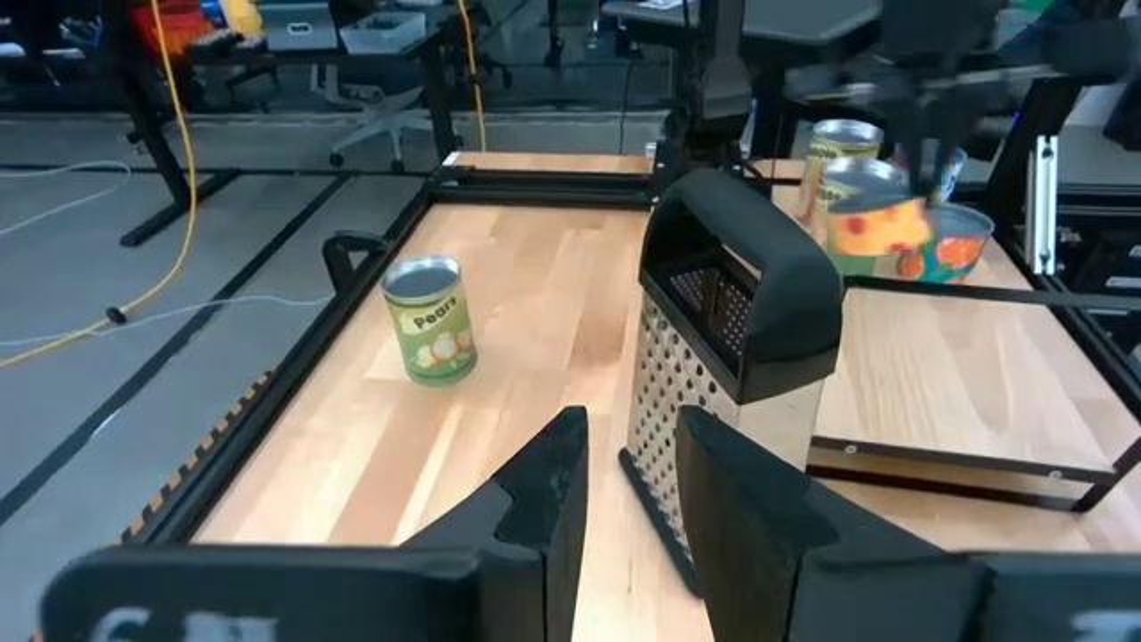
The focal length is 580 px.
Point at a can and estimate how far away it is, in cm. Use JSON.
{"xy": [421, 286], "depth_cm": 48.1}
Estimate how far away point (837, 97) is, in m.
0.40
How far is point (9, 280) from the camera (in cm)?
218.3
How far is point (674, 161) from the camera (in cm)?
77.9
